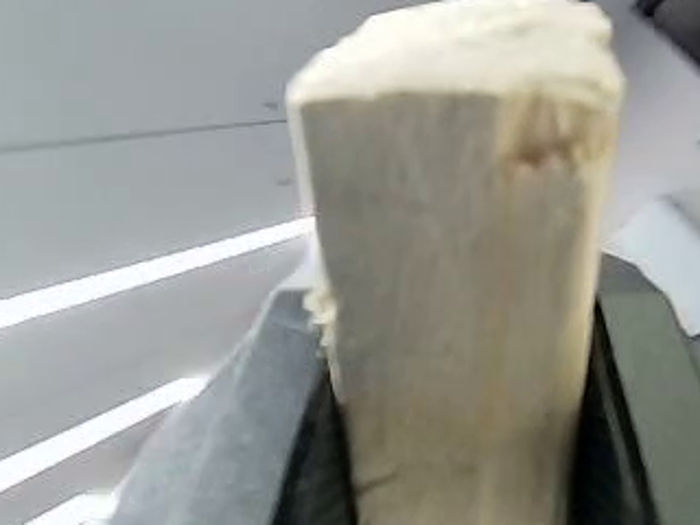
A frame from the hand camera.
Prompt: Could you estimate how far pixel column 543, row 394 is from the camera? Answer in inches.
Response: ~2.5 in

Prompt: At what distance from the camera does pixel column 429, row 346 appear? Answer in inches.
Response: ~2.5 in

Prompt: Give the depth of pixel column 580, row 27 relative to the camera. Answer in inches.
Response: ~2.4 in

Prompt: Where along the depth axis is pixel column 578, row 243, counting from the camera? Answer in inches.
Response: ~2.3 in

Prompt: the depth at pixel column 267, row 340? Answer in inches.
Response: ~2.9 in

